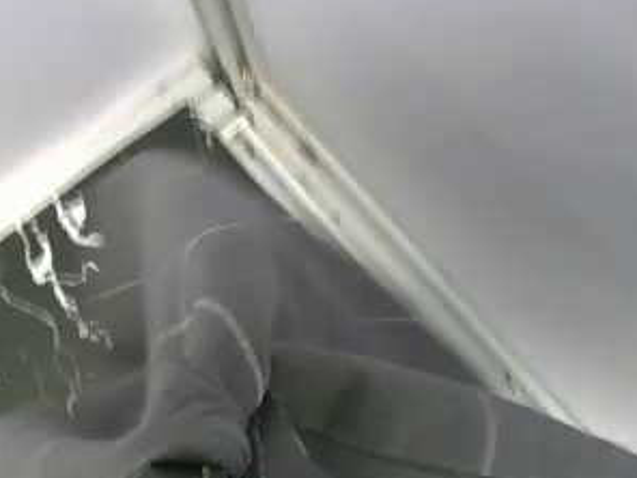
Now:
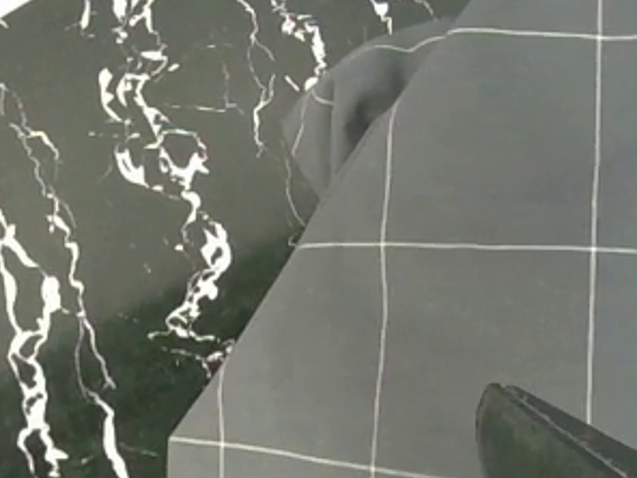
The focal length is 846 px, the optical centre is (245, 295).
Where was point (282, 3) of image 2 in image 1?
[76, 314]
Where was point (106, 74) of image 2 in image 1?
out of view
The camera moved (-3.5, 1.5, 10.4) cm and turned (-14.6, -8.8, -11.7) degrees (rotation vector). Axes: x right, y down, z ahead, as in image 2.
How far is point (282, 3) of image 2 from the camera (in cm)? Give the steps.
Match in image 1: (76, 314)
Lens distortion: small
Corrected for the turn = (76, 314) rotated by (14.6, 8.8, 11.7) degrees = (227, 75)
Parallax in y = 75 - 3 = 72 px
Pixels from centre = 75 - 295 = -220 px
Depth = (focal length * move down - pixels from centre * move ahead) / parallax = (846 * 1.5 - (-220) * 10.4) / 72 = (1269 - (-2288)) / 72 = 3557 / 72 = 49.4 cm
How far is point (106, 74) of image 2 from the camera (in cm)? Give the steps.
Match in image 1: out of view, so can't triangulate
Depth by eye: about 51.3 cm
